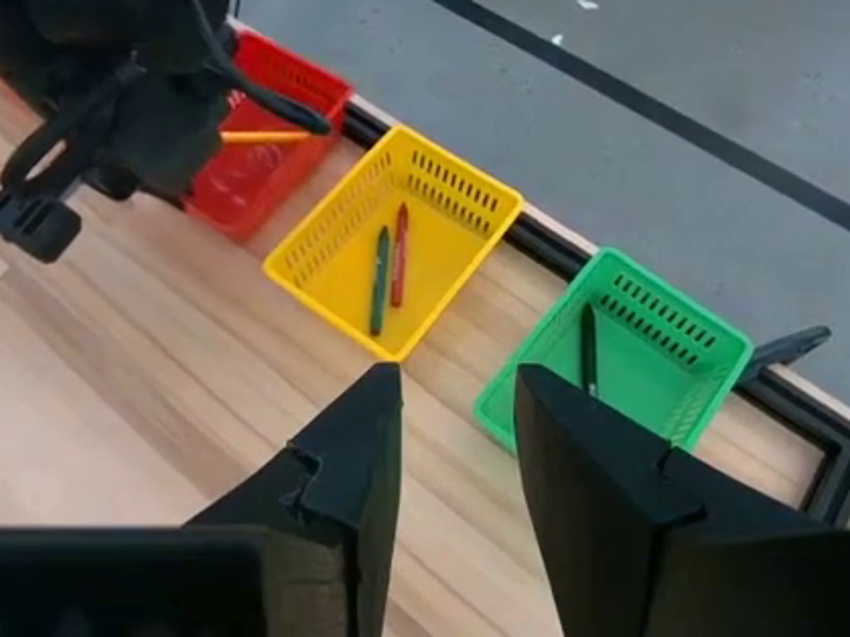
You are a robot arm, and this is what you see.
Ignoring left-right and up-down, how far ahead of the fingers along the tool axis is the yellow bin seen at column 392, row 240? about 15.2 inches
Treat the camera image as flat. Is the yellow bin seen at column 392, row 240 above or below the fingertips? above
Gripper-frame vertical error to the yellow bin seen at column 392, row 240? down 3.8 inches
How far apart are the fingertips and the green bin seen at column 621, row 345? about 15.2 inches
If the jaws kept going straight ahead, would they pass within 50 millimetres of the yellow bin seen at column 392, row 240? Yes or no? no
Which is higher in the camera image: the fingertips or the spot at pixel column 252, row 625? the fingertips
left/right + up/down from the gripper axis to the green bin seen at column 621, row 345 right 5.7 inches, down 6.1 inches
